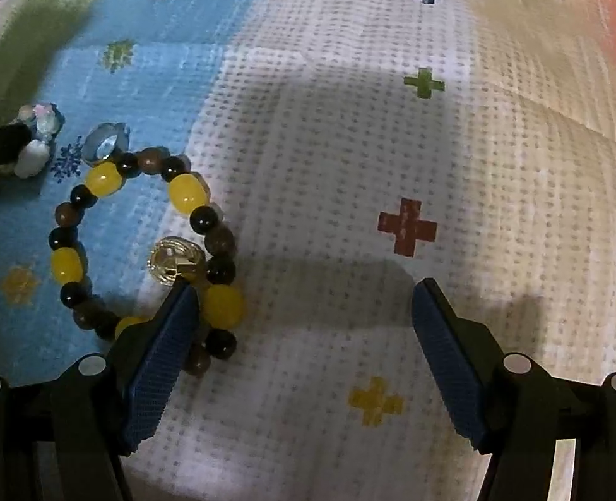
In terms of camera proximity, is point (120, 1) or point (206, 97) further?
point (120, 1)

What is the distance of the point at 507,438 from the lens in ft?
0.19

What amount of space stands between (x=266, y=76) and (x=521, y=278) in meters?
0.12

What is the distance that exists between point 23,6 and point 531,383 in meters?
0.34

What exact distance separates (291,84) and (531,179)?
0.10 meters

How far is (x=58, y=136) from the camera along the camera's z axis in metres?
0.14

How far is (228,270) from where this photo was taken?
0.394 feet

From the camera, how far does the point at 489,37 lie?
145 mm

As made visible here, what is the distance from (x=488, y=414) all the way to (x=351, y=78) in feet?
0.41

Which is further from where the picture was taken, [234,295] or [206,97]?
[206,97]

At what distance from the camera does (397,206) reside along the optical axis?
125mm

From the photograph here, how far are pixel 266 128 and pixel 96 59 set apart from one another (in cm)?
10.5

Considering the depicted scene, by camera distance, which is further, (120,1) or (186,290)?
(120,1)

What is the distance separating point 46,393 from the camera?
0.07m

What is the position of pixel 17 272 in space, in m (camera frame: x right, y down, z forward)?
(-0.119, 0.014, 0.127)

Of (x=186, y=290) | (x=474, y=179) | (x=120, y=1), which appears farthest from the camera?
(x=120, y=1)

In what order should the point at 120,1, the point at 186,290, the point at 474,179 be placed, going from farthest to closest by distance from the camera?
the point at 120,1, the point at 474,179, the point at 186,290

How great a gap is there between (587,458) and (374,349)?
2.74 inches

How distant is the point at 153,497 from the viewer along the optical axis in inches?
4.05

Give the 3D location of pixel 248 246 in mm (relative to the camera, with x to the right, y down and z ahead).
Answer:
(-19, -1, 124)

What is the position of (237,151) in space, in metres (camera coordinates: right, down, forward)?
(-0.025, -0.035, 0.134)

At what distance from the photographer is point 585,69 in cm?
14.0

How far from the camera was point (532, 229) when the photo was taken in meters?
0.12
